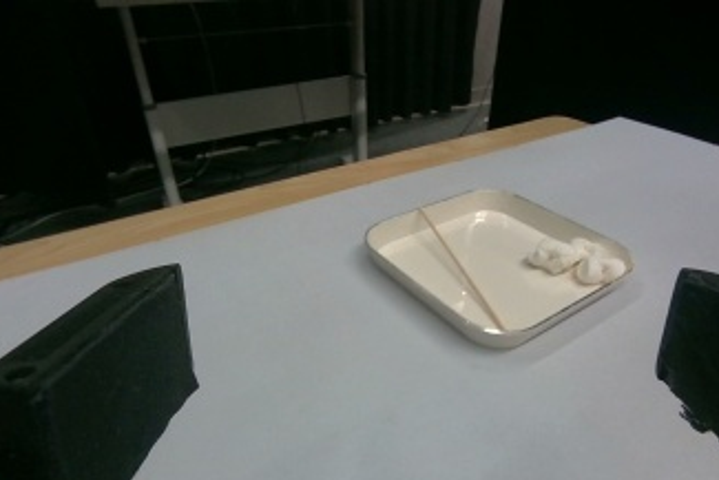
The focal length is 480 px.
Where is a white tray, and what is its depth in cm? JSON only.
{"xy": [490, 224], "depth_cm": 40.6}
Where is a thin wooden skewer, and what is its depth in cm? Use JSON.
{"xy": [483, 304], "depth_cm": 31.9}
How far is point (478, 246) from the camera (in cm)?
37.8
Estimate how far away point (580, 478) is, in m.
0.216
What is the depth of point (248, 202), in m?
0.491
